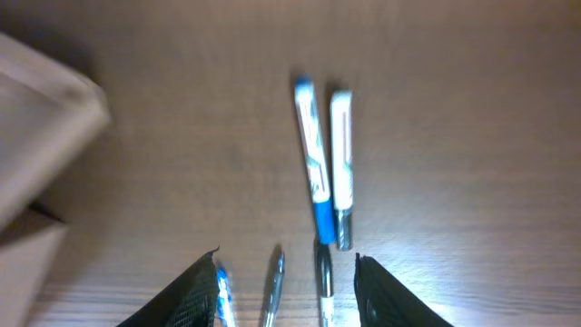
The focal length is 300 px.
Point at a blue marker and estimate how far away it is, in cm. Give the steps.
Pixel: (305, 101)
Endpoints: (301, 77), (329, 244)
Size in the image = sqrt((329 - 301)^2 + (244 - 77)^2) = 169 px
Actual size ≈ 14.8 cm
Distance from the camera = focal length * actual size / size in the image = 300 * 14.8 / 169 = 26.3 cm
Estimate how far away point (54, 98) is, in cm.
25.3
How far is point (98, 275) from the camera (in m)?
0.272
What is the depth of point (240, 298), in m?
0.277
